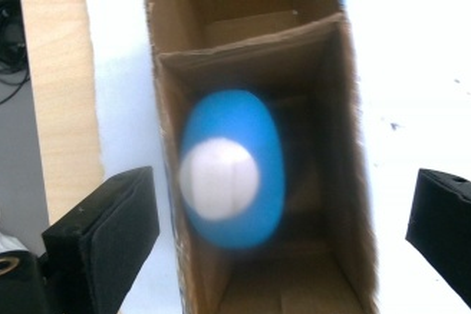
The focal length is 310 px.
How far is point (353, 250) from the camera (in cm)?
17.2
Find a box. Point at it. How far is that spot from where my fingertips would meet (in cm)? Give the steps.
Where the fingertips would meet: pixel (279, 193), depth ≈ 11.4 cm
Box: pixel (269, 46), depth ≈ 16.4 cm
Ahead = object depth - fingertip depth = 16.4 - 11.4 = 5.0 cm
Right of the fingertips ≈ -0.1 cm
Down from the fingertips ≈ -7.4 cm
Distance = sqrt(ahead^2 + right^2 + down^2) = sqrt(5.0^2 + (-0.1)^2 + (-7.4)^2) = 8.9 cm
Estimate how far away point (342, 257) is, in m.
0.221
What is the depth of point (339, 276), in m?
0.219
